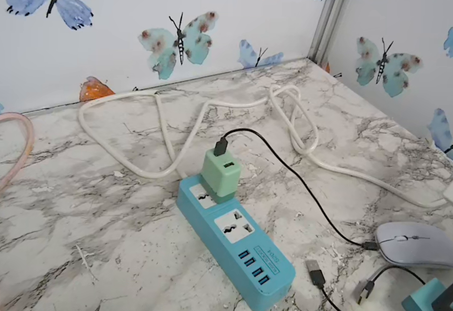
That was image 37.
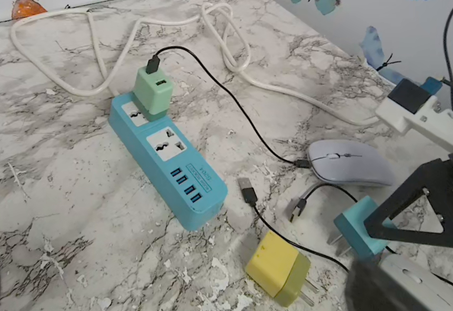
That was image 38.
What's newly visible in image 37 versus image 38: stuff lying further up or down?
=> up
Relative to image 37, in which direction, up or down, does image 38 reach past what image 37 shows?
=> down
